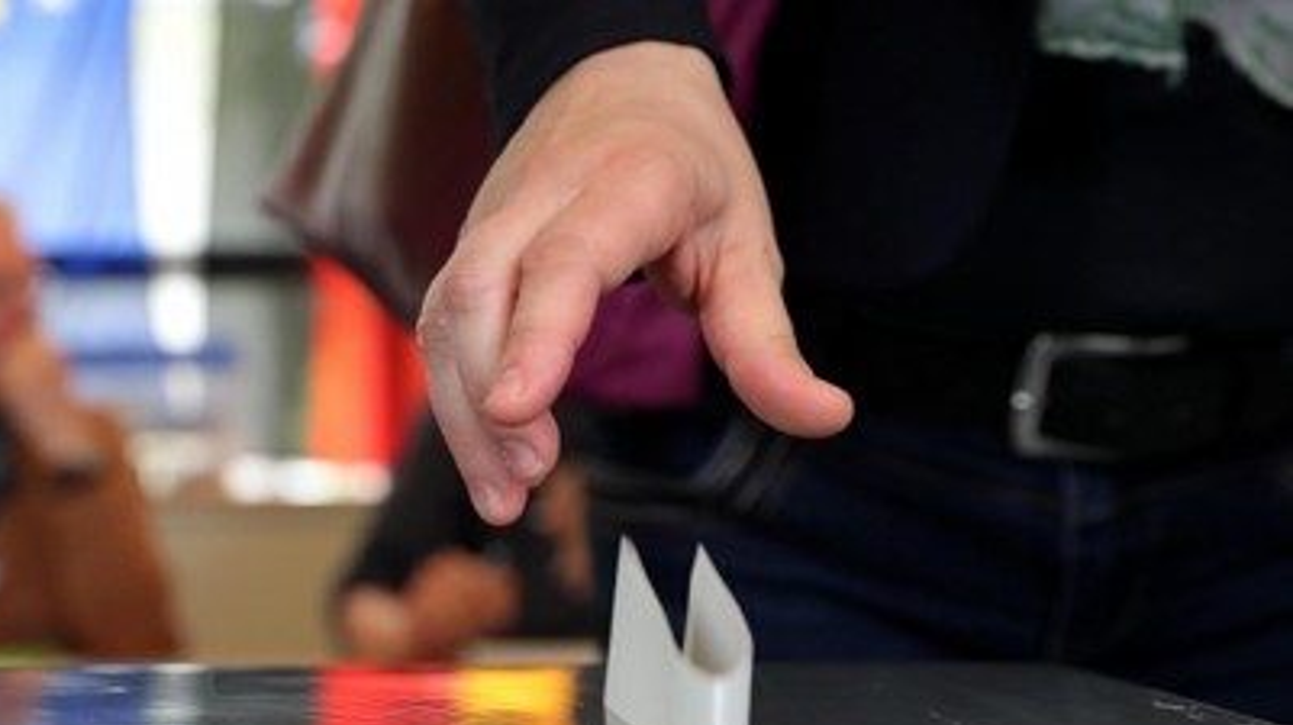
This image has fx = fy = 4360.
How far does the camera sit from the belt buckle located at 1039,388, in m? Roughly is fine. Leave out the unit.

1.57

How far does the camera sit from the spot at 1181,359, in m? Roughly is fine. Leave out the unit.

1.59

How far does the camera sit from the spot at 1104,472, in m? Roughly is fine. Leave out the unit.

1.59

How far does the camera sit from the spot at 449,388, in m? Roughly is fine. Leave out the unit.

1.22

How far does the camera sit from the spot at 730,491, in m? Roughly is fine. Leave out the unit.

1.60

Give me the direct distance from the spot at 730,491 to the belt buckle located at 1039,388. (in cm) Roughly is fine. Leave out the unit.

12

